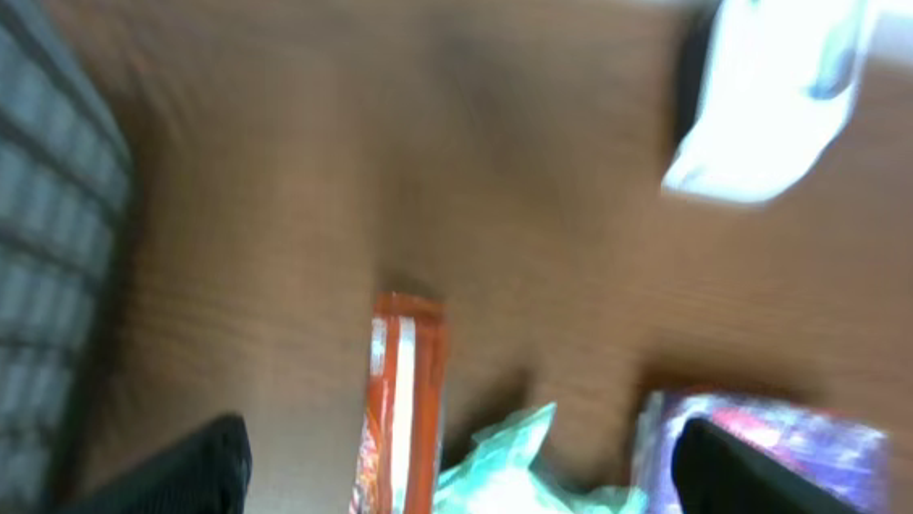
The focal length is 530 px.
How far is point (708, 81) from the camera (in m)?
0.339
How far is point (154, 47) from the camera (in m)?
0.358
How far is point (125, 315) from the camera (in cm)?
31.1
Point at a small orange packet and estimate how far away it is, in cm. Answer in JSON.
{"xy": [398, 458], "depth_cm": 28.3}
